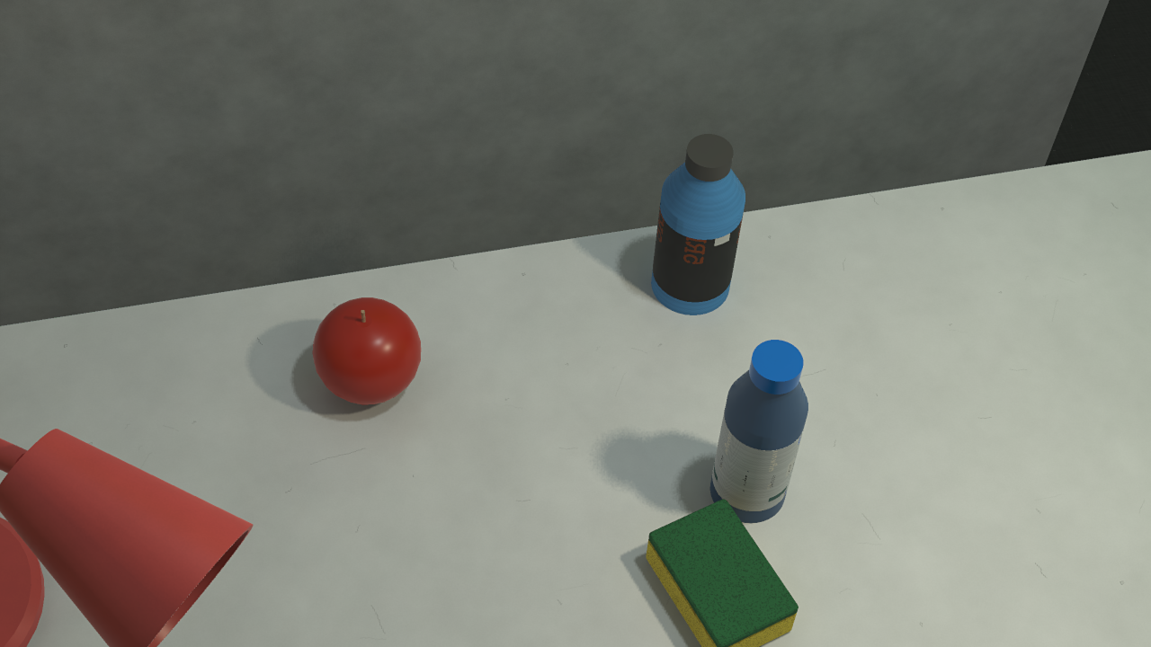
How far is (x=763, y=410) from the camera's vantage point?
0.95 meters

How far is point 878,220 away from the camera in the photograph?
120.2 cm

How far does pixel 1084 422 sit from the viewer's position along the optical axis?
1099 mm

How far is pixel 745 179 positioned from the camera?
173.5cm

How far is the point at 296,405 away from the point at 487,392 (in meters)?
0.13

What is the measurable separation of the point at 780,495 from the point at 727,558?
0.206 ft

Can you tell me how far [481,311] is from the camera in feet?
3.73

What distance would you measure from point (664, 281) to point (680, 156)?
22.62 inches

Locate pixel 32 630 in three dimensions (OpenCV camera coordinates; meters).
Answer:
(-0.323, 0.183, 0.971)

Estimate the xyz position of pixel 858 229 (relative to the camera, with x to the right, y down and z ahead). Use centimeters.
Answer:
(20.8, -6.9, 119.6)

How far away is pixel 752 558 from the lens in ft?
3.26

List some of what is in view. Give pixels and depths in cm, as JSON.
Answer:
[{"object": "bottle", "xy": [761, 433], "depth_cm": 96.2}]

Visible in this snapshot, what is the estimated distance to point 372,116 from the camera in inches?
60.46

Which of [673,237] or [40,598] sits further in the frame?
[673,237]

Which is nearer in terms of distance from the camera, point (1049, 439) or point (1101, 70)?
point (1049, 439)

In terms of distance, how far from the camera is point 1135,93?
242.8cm

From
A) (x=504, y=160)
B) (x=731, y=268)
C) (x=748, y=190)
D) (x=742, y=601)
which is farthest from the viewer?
(x=748, y=190)

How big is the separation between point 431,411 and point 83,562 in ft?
1.44
